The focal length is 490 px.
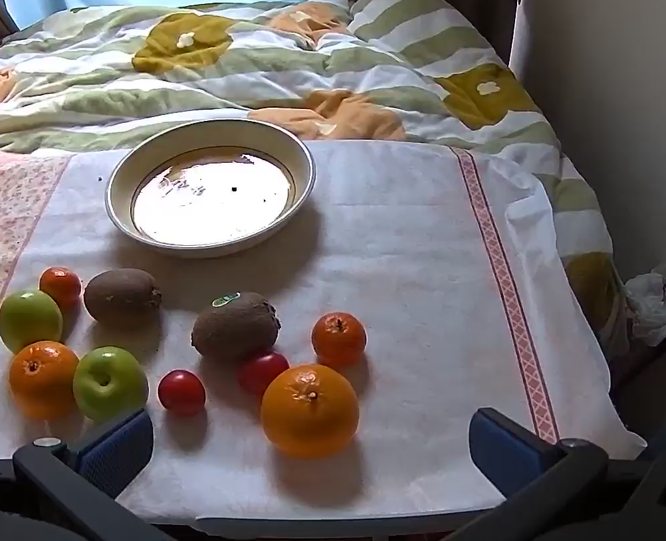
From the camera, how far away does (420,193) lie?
0.496m

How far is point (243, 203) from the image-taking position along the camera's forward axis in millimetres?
466

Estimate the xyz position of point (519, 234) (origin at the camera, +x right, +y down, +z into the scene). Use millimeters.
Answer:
(180, -36, 457)

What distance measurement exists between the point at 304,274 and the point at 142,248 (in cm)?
15.4

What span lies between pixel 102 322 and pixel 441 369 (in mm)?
266

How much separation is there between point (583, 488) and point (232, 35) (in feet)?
3.748

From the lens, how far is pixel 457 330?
38.6 cm

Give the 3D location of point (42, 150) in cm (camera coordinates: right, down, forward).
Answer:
(-58.6, -25.2, 86.6)

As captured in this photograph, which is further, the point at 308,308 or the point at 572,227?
the point at 572,227

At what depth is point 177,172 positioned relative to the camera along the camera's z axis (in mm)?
496

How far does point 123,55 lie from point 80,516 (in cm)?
124.8

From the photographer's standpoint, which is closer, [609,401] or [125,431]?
[125,431]

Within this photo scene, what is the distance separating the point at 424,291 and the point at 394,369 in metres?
0.081

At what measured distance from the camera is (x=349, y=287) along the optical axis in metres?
0.412

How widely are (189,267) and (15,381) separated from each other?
0.592 feet

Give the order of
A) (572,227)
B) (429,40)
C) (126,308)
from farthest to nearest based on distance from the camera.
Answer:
(429,40)
(572,227)
(126,308)

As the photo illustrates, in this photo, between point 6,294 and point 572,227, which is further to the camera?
point 572,227

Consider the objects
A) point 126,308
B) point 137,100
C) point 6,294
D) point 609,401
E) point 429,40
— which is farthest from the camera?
point 429,40

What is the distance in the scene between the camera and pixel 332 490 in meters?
0.298

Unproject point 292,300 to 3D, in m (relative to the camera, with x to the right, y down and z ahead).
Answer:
(-0.032, 0.024, 0.401)

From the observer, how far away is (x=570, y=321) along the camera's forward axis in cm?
34.2

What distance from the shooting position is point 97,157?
0.532 meters

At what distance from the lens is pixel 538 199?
1.513 ft
